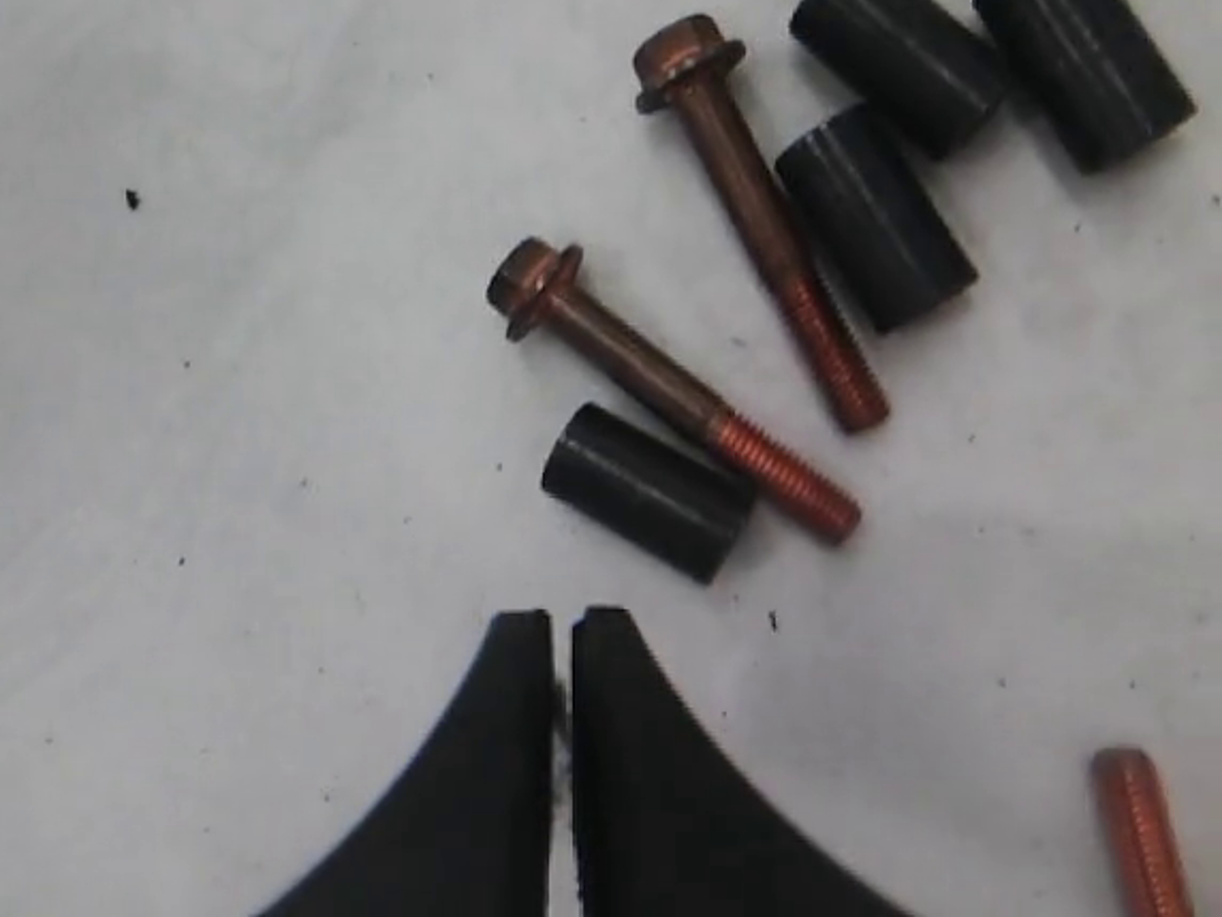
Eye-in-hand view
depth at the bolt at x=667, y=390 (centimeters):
18
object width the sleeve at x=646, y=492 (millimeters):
17
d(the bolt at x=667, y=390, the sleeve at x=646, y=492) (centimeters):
2
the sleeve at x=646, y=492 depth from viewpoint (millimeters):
172
